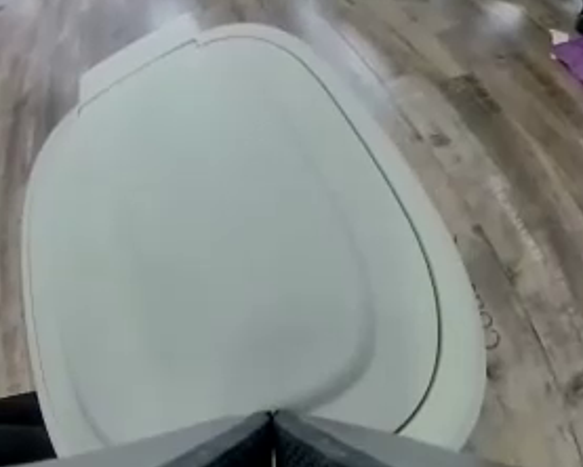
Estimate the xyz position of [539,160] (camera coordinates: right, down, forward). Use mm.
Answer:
(469, -144, 519)

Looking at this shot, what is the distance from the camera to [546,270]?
455mm

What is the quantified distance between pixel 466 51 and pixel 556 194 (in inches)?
14.88

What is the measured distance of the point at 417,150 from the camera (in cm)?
57.1

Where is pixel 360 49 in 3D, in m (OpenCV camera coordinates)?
(0.163, -0.428, 0.686)

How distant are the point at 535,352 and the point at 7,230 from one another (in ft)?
4.148

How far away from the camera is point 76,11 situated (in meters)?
1.139

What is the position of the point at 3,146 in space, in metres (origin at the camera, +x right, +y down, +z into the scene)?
(-1.028, -0.338, 0.886)

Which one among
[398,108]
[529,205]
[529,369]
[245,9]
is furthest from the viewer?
[245,9]

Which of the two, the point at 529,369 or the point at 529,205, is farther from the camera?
the point at 529,205

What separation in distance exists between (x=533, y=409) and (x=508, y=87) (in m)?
0.618

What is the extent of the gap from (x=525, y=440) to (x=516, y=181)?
0.435 metres

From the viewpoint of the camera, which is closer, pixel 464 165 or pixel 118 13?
pixel 464 165

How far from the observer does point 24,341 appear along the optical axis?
1.952ft

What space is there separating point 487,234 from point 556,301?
0.163m

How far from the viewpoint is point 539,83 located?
576 millimetres

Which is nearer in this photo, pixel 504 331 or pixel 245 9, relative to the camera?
pixel 504 331

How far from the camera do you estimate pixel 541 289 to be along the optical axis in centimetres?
44.7

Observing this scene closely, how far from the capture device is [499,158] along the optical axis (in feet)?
1.755

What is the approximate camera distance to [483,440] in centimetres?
38.9

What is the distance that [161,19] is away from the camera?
90.9cm

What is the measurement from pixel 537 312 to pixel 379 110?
46.6cm

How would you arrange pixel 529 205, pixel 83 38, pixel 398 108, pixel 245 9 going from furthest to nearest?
pixel 83 38 → pixel 245 9 → pixel 398 108 → pixel 529 205
